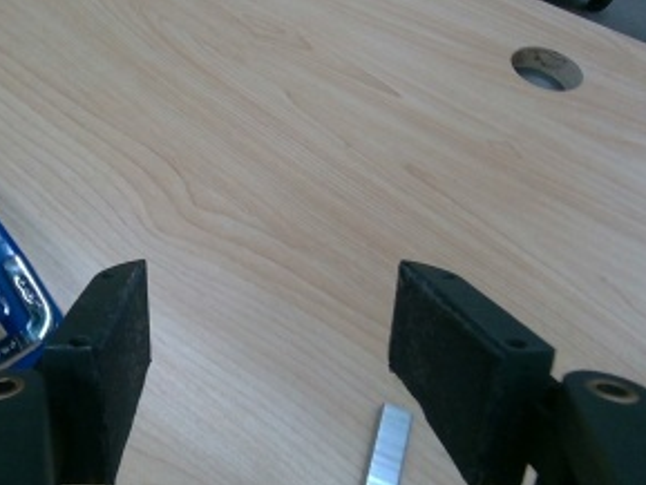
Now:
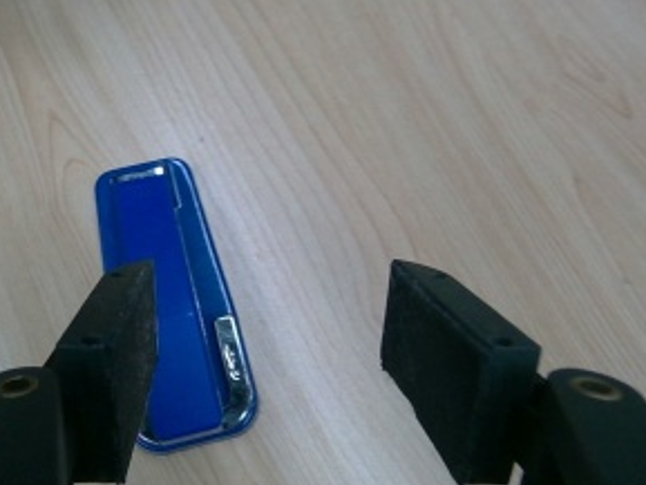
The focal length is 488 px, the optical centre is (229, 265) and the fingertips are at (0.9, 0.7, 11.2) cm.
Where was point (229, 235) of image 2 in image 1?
[10, 208]
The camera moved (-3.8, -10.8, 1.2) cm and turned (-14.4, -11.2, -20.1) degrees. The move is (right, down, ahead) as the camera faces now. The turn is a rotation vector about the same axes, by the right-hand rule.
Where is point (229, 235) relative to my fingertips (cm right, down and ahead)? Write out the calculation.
Same point in image 1: (10, 208)
Lens distortion: small
With the camera's turn undone = (10, 208) rotated by (14.4, 11.2, 20.1) degrees = (157, 28)
Parallax in y = 28 − 235 = -207 px
Pixels from centre = 28 − 265 = -237 px
Depth = (focal length × move down − pixels from centre × move ahead) / parallax = (488 × (-10.8) − (-237) × 1.2) / (-207) = (-5270.4 − (-284.4)) / (-207) = -4986 / (-207) = 24.1 cm
Right of the camera = (x − centre x) × depth / focal length = (229 − 229) × 24.1 / 488 = 0.0 cm
Down from the camera = (y − centre y) × depth / focal length = (235 − 265) × 24.1 / 488 = -1.5 cm
From the fingertips = (right, down, depth) − fingertips = (0.0, -1.5, 24.1) − (0.9, 0.7, 11.2) = (-0.9, -2.2, 12.9) cm
Between the fingers? no
